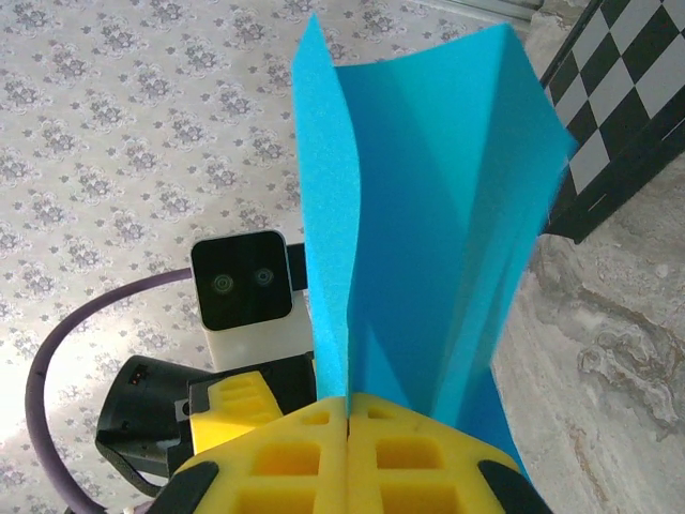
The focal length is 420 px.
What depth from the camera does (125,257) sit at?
660mm

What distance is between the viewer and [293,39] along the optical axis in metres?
0.65

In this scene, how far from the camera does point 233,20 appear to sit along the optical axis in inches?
25.11

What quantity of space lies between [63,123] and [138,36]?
0.17m

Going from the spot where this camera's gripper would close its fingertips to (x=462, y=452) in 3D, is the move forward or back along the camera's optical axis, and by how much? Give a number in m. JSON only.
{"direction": "back", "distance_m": 0.028}

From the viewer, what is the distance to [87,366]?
0.65 m

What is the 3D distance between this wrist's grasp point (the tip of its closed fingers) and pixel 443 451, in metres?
0.03

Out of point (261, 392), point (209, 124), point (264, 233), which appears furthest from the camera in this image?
point (209, 124)

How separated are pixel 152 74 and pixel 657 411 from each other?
729 mm

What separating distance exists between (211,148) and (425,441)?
0.65 meters

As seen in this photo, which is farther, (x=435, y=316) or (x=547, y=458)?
(x=547, y=458)

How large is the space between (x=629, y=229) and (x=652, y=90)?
0.356 feet

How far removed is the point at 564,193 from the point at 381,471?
0.37m

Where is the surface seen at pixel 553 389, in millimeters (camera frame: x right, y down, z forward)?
(199, 125, 394)

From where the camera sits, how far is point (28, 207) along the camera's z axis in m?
0.64

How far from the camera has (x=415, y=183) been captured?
10.1 centimetres

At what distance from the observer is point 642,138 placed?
0.972 feet

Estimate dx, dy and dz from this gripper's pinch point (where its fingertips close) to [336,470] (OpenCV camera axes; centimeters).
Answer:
(-0.2, -0.4, -3.2)

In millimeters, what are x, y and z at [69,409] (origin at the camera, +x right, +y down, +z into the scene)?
(-435, 240, 654)

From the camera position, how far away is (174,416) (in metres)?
0.23

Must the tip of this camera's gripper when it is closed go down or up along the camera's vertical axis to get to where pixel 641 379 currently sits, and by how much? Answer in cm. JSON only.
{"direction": "down", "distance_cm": 5.3}

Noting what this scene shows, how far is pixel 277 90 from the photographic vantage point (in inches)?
25.73

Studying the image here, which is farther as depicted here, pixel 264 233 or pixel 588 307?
pixel 588 307

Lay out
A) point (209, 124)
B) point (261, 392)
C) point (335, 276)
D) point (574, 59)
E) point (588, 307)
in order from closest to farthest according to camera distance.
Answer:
point (335, 276), point (261, 392), point (588, 307), point (574, 59), point (209, 124)

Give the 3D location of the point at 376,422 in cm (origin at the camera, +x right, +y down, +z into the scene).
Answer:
(0.6, 3.0, 7.6)

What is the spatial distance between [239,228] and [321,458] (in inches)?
24.50
